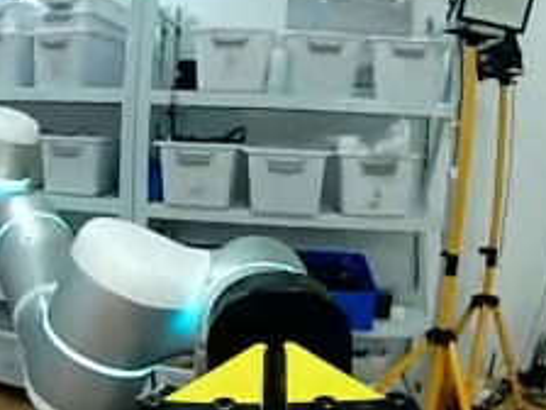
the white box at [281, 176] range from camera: 175 centimeters.
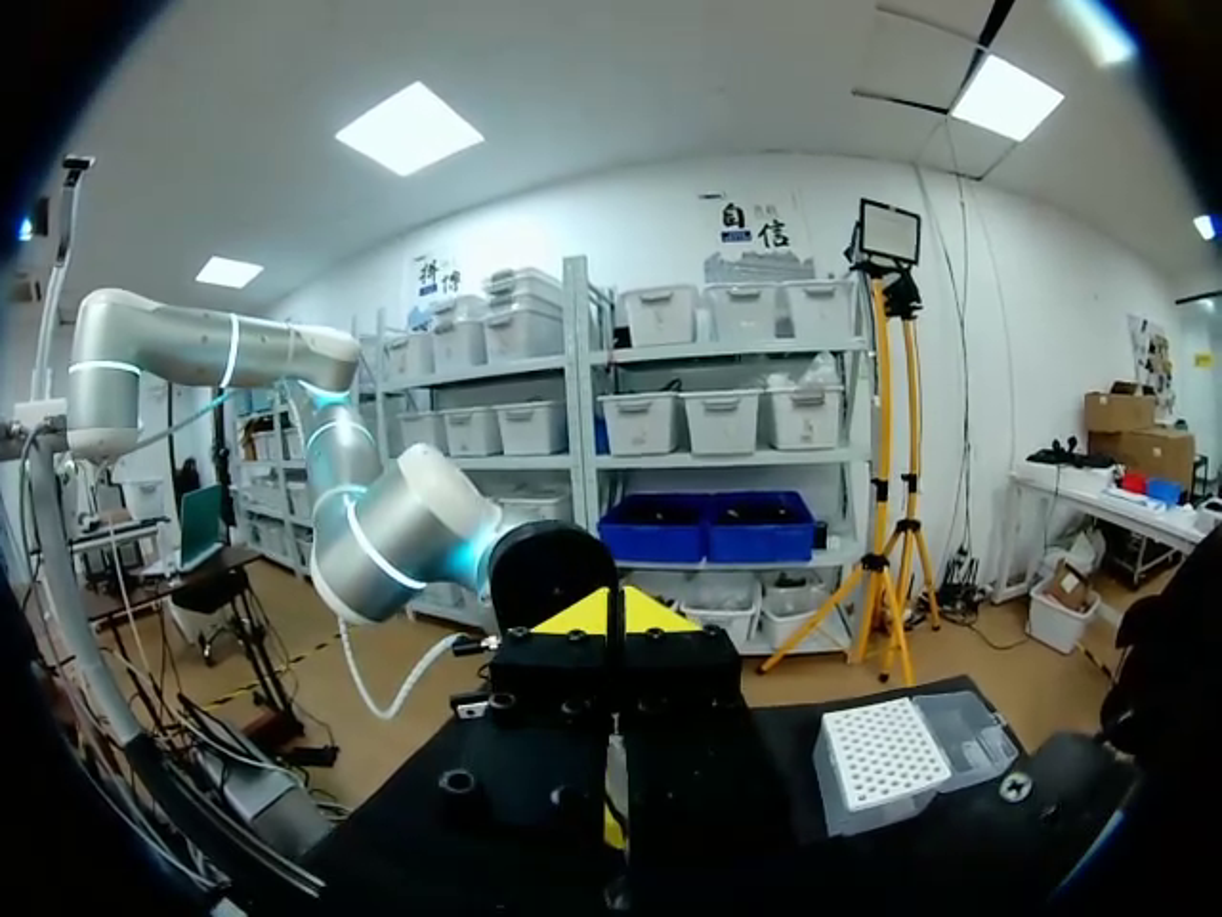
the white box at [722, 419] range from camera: 140 centimeters.
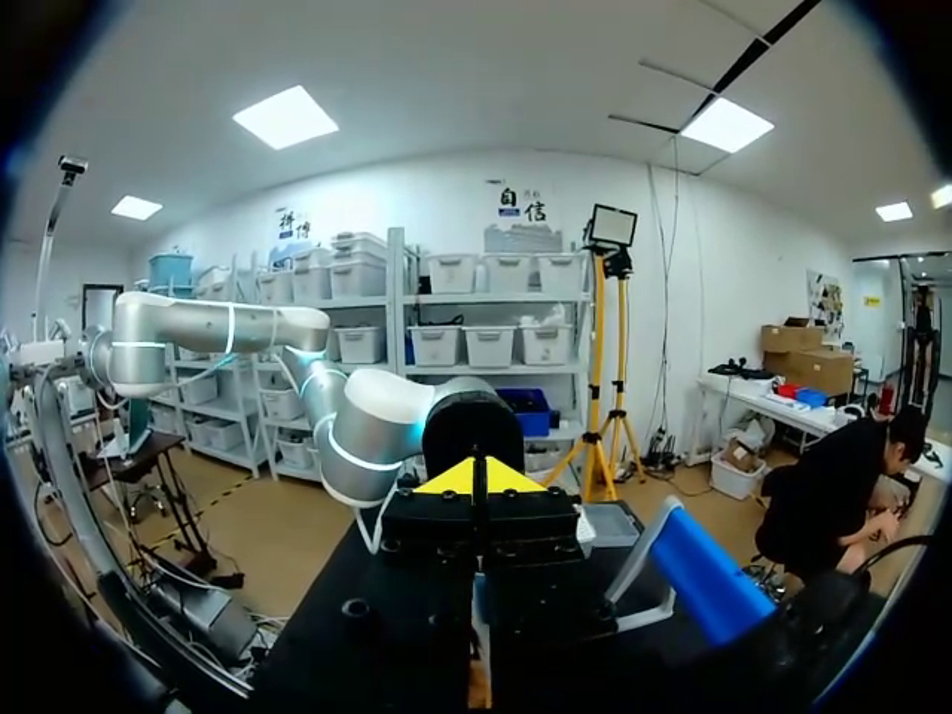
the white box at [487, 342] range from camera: 173 centimeters.
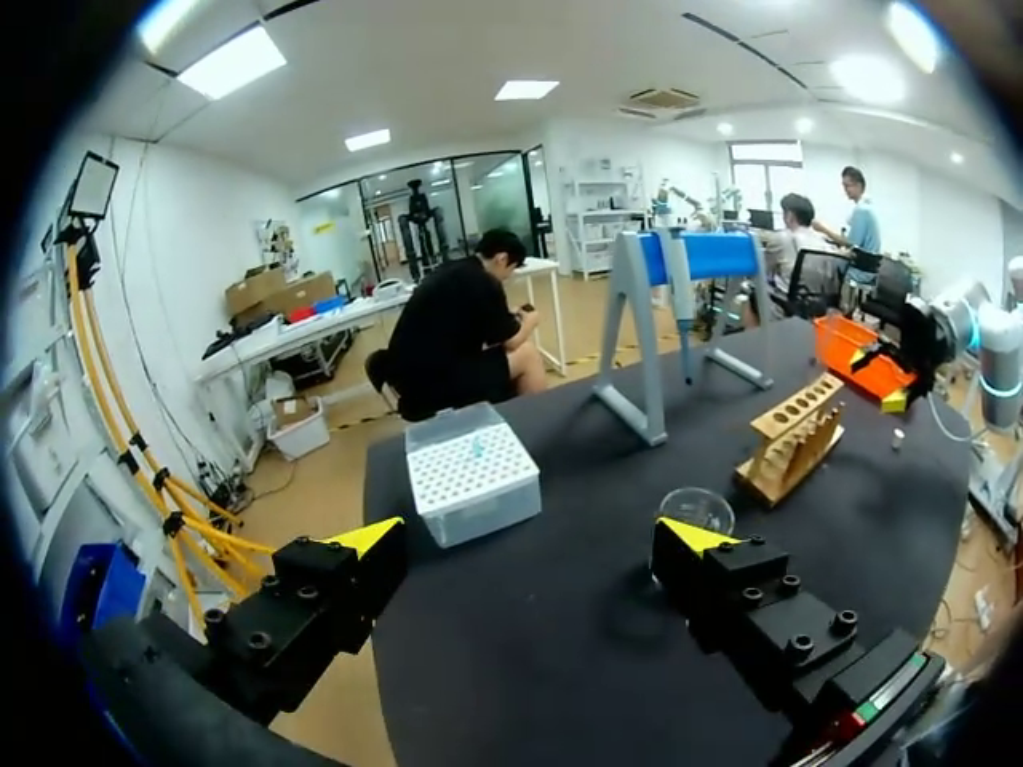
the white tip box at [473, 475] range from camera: 34 centimeters.
